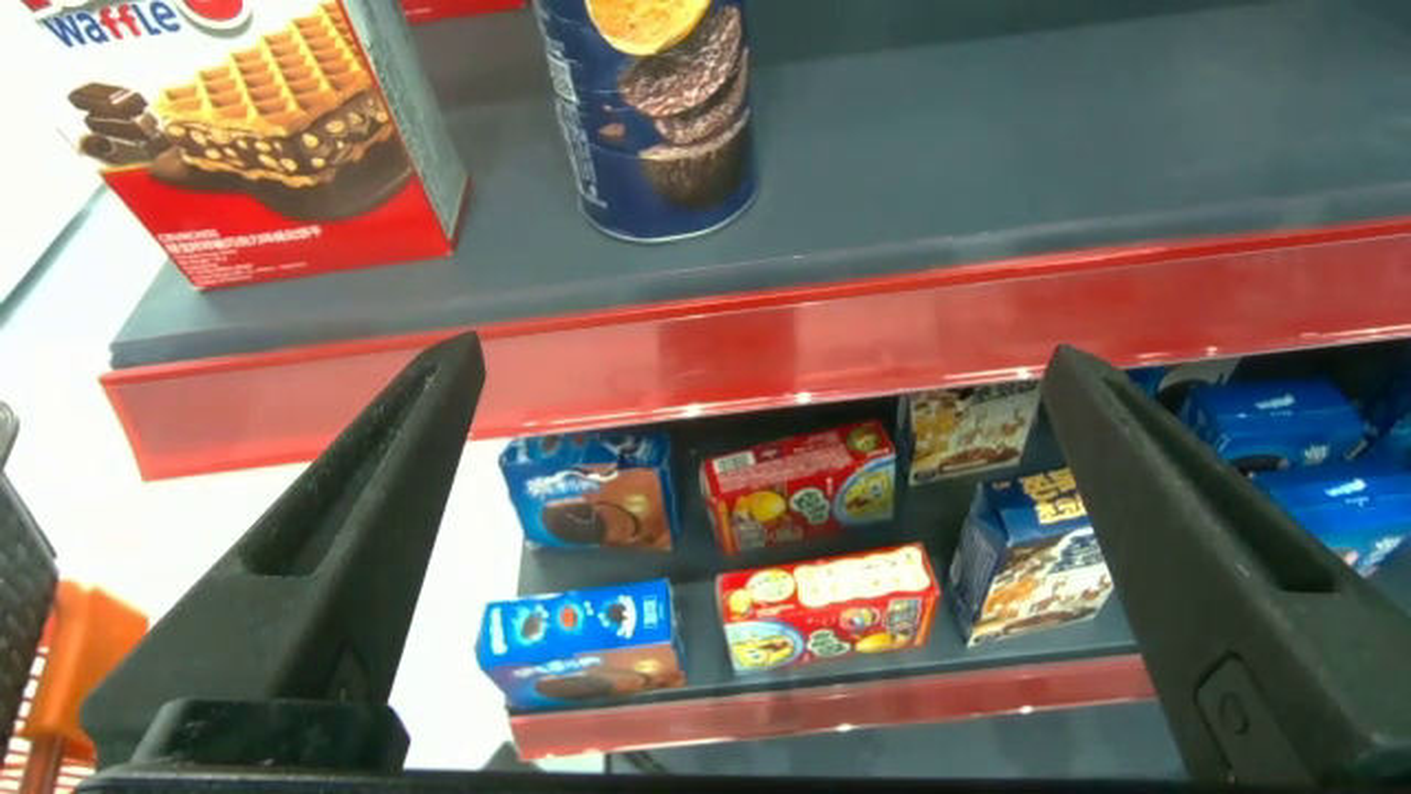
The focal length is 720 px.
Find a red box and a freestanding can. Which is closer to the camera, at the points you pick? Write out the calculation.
Red box: at (830, 607), depth ≈ 43.5 cm
Freestanding can: at (649, 56), depth ≈ 17.9 cm
Depths: 17.9 < 43.5
Answer: freestanding can
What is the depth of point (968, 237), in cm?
21.1
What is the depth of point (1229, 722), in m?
0.081
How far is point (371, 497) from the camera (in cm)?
8.8
